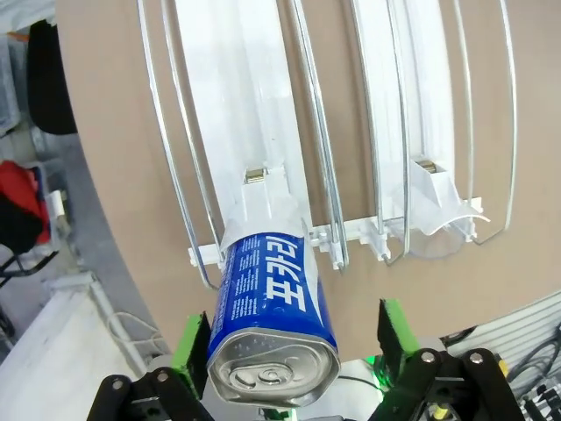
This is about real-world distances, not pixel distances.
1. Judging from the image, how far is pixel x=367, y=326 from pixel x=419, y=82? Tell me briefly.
Around 22.2 cm.
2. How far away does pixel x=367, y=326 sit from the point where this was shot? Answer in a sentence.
It's 28.8 cm away.
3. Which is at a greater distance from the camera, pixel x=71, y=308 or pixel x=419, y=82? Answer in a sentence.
The more distant is pixel x=71, y=308.
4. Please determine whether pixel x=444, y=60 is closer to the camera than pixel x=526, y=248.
yes
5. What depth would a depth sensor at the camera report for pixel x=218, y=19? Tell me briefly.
17.7 cm, roughly.
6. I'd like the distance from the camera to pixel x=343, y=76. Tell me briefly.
Looks like 19.7 cm.
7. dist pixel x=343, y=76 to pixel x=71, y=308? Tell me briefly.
About 151.5 cm apart.
